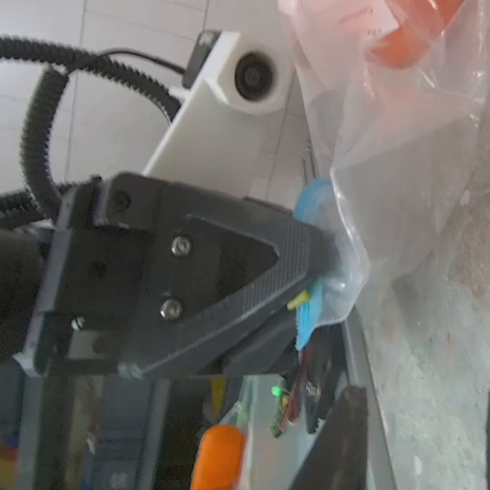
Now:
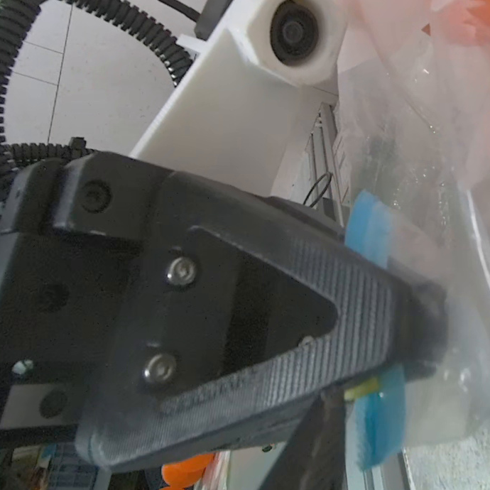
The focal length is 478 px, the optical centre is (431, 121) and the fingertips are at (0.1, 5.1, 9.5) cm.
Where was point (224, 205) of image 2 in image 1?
[207, 199]
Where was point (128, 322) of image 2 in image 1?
[148, 283]
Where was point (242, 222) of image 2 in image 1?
[219, 208]
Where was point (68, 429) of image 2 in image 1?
[113, 360]
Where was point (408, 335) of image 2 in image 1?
[319, 259]
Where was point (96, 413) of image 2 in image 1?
[131, 345]
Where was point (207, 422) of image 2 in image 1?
[203, 335]
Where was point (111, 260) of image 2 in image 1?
[133, 243]
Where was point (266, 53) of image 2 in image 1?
[233, 94]
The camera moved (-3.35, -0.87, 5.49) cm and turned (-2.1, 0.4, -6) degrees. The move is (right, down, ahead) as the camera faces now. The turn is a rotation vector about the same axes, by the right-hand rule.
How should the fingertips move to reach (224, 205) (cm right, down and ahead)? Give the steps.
In image 1: (207, 199)
Lens distortion: small
With the camera's turn undone = (207, 199) rotated by (2.1, -0.4, 6) degrees = (198, 157)
Disparity in y = 157 - 205 = -48 px
Pixels from centre = 157 - 121 = 36 px
Depth = (focal length * move down - pixels from centre * move ahead) / disparity = (478 * (-0.87) - 36 * 5.49) / (-48) = (-415.86 - 197.64) / (-48) = -613.5 / (-48) = 12.8 cm
Right of the camera: about -5.5 cm
Down from the camera: about 2.1 cm
Offset = (right, down, depth) - fingertips = (-5.5, 2.1, 12.8) - (0.1, 5.1, 9.5) = (-5.6, -3.0, 3.3) cm
If I closed now, would that point be between the fingertips? no
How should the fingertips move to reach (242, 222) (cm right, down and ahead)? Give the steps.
In image 1: (219, 208)
Lens distortion: small
With the camera's turn undone = (219, 208) rotated by (2.1, -0.4, 6) degrees = (209, 168)
Disparity in y = 168 - 222 = -54 px
Pixels from centre = 168 - 121 = 47 px
Depth = (focal length * move down - pixels from centre * move ahead) / disparity = (478 * (-0.87) - 47 * 5.49) / (-54) = (-415.86 - 258.03) / (-54) = -673.89 / (-54) = 12.5 cm
Right of the camera: about -4.9 cm
Down from the camera: about 2.4 cm
Offset = (right, down, depth) - fingertips = (-4.9, 2.4, 12.5) - (0.1, 5.1, 9.5) = (-5.0, -2.7, 3.0) cm
If I closed now, would that point be between the fingertips? no
